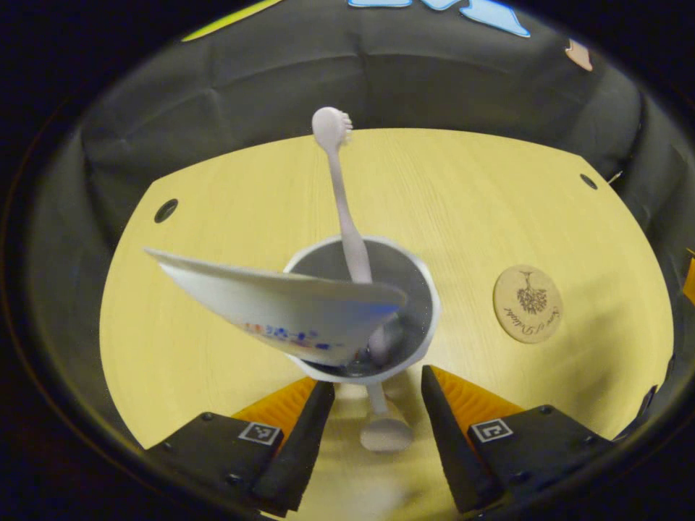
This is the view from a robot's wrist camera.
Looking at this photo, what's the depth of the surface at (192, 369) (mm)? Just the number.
175
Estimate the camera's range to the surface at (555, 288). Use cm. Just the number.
17.7
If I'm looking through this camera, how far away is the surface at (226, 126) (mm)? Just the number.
420
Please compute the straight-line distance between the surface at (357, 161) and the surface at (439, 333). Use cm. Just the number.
27.6
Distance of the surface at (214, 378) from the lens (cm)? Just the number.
17.0
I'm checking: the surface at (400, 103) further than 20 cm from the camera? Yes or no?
Yes
